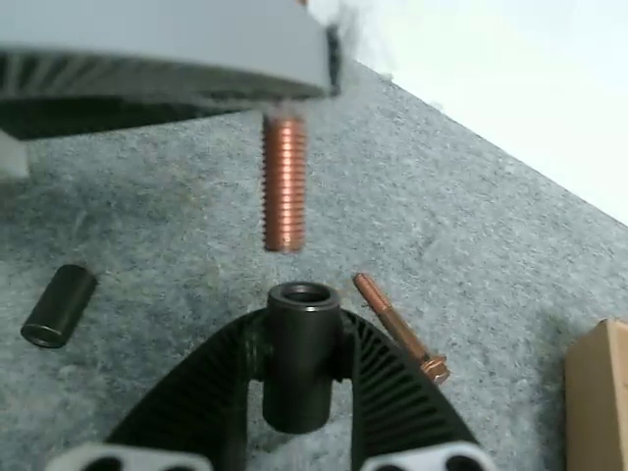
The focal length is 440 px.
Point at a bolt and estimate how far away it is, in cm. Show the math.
Position in the image: (433, 365)
Edges: (353, 278), (447, 377)
Size in the image = √((447 − 353)² + (377 − 278)²) = 137 px
Actual size ≈ 7.4 cm
Distance = focal length × actual size / size in the image = 440 × 7.4 / 137 = 23.8 cm
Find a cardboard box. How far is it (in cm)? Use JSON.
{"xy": [596, 360], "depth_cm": 23.4}
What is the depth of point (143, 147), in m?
0.290
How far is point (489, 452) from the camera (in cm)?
21.3
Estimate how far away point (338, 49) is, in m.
0.084
